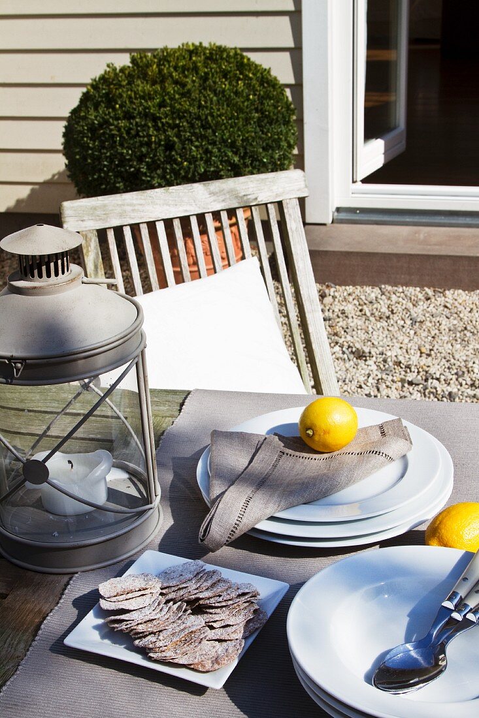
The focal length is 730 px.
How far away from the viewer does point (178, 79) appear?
3244mm

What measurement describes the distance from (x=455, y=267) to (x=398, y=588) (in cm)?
305

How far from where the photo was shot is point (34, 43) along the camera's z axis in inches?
159

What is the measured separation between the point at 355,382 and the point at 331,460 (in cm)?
208

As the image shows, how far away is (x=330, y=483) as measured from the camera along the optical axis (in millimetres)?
998

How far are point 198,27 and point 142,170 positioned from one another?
1.00 m

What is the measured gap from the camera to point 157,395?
4.55ft

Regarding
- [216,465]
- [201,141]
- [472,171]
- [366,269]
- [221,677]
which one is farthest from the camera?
[472,171]

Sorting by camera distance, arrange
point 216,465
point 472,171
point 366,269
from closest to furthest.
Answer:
point 216,465 < point 366,269 < point 472,171

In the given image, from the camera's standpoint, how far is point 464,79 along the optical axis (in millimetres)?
9398

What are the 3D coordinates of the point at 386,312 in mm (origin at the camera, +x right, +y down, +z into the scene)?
(716, -224, 3553)

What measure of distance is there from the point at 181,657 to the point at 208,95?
2.87m

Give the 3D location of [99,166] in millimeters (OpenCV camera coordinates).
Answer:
(-650, -890, 3375)

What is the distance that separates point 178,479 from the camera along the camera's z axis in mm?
1105

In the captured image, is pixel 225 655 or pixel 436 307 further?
pixel 436 307

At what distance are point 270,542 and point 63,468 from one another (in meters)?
0.28

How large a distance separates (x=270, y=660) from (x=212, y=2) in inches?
142

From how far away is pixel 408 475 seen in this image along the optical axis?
1025 mm

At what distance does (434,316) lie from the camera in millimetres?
3484

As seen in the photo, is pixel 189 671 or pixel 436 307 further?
pixel 436 307

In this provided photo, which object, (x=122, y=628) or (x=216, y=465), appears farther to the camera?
(x=216, y=465)

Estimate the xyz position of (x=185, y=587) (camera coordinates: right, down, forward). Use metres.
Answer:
(-0.06, 0.25, 0.79)

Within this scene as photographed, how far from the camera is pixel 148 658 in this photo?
744mm
